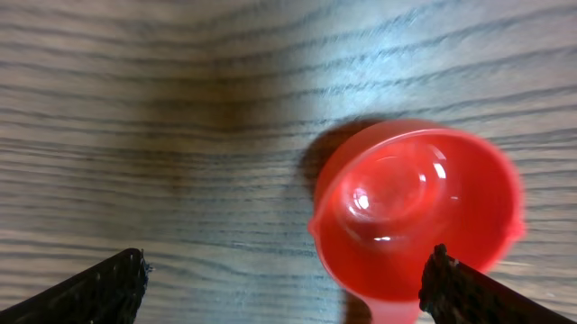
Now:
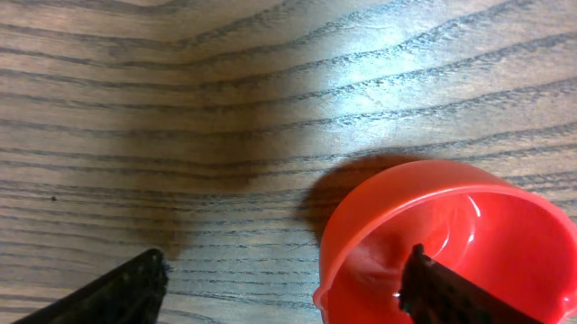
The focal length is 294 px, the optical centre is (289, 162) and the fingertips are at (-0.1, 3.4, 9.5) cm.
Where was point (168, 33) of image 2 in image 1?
[187, 17]
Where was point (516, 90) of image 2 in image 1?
[478, 64]
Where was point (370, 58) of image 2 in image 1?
[355, 37]
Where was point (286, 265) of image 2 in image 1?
[286, 217]
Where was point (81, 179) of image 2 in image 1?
[113, 142]
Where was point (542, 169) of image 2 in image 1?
[503, 132]
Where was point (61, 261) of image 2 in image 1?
[95, 213]
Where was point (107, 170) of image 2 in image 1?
[135, 134]
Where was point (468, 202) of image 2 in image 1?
[430, 149]
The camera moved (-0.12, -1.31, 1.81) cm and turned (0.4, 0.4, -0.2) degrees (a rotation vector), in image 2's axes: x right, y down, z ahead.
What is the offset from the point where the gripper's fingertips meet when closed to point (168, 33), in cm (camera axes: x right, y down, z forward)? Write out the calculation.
In image 1: (187, 17)
Lens distortion: small
Without the rotation = (187, 17) rotated by (-0.4, -0.4, 0.2) degrees = (186, 19)
Parallax in x = 186 - 168 = 18 px
Pixels from centre = 186 - 289 = -103 px
Depth = (focal length * move right - pixels from centre * move ahead) / parallax = (294 * (-0.12) - (-103) * 1.81) / 18 = (-35.28 - (-186.43)) / 18 = 151.15 / 18 = 8.4 cm
Right of the camera = (x - centre x) * depth / focal length = (168 - 289) * 8.4 / 294 = -3.5 cm
Down from the camera = (y - centre y) * depth / focal length = (33 - 162) * 8.4 / 294 = -3.7 cm
From the fingertips = (right, down, depth) - fingertips = (-3.5, -3.7, 8.4) - (-0.1, 3.4, 9.5) = (-3.4, -7.1, -1.1) cm
Between the fingers? no
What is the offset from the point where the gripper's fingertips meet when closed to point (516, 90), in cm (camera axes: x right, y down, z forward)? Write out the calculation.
In image 1: (478, 64)
Lens distortion: small
Without the rotation = (478, 64) rotated by (-0.4, -0.4, 0.2) degrees = (475, 67)
Parallax in x = 475 - 516 = -41 px
Pixels from centre = 475 - 289 = 186 px
Depth = (focal length * move right - pixels from centre * move ahead) / parallax = (294 * (-0.12) - 186 * 1.81) / (-41) = (-35.28 - 336.66) / (-41) = -371.94 / (-41) = 9.1 cm
Right of the camera = (x - centre x) * depth / focal length = (516 - 289) * 9.1 / 294 = 7.0 cm
Down from the camera = (y - centre y) * depth / focal length = (90 - 162) * 9.1 / 294 = -2.2 cm
From the fingertips = (right, down, depth) - fingertips = (7.0, -2.2, 9.1) - (-0.1, 3.4, 9.5) = (7.1, -5.6, -0.4) cm
Between the fingers? no
